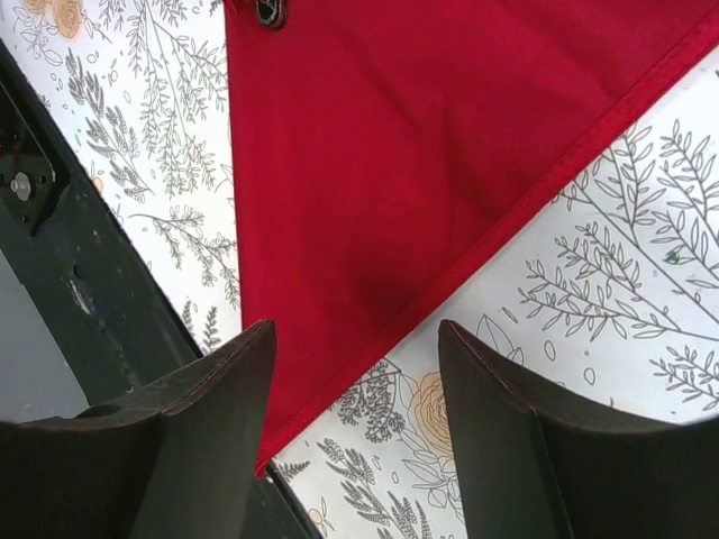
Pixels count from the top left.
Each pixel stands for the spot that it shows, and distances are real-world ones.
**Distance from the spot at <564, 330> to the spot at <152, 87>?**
23.9 centimeters

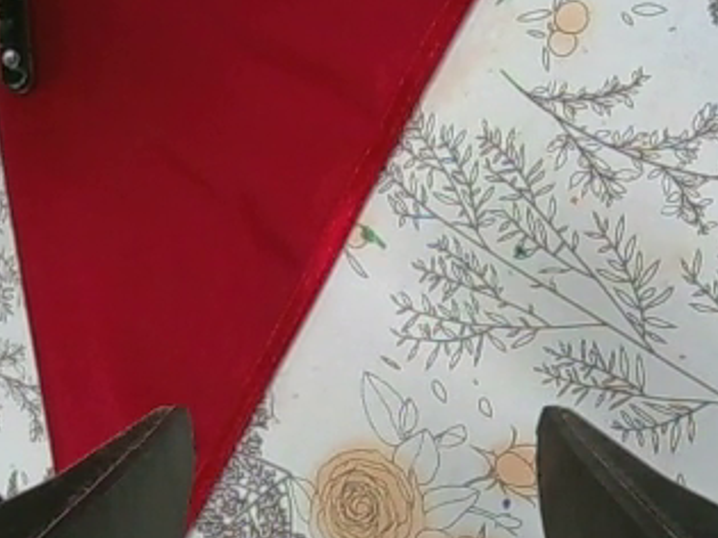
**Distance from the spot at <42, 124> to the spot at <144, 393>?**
11.6 centimeters

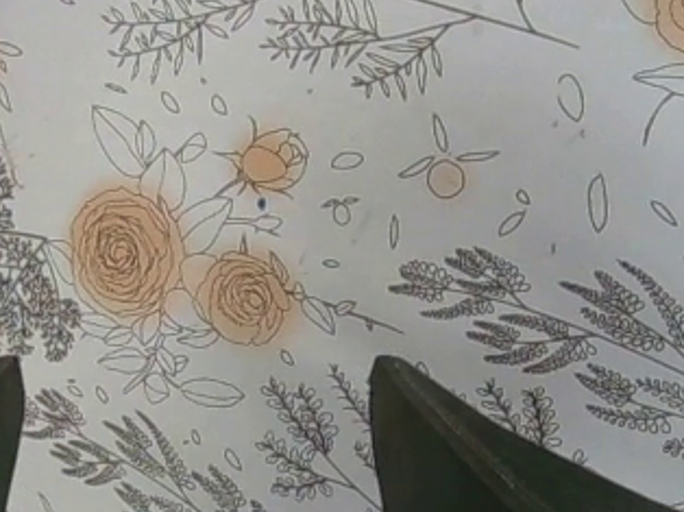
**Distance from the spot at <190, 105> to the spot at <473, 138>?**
7.8 centimeters

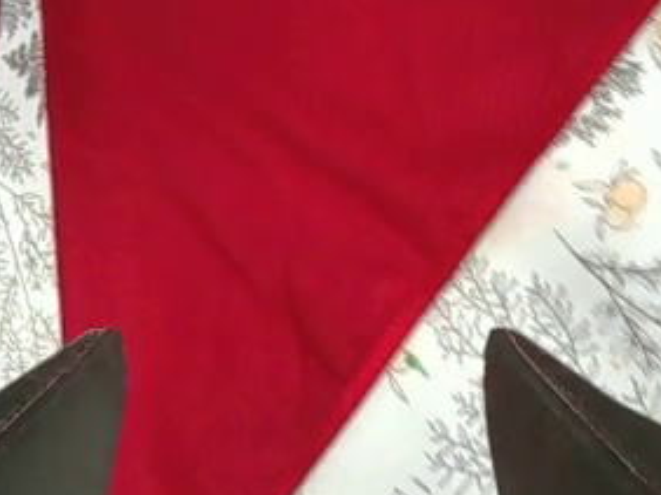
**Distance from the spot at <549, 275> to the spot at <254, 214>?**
11.2 centimeters

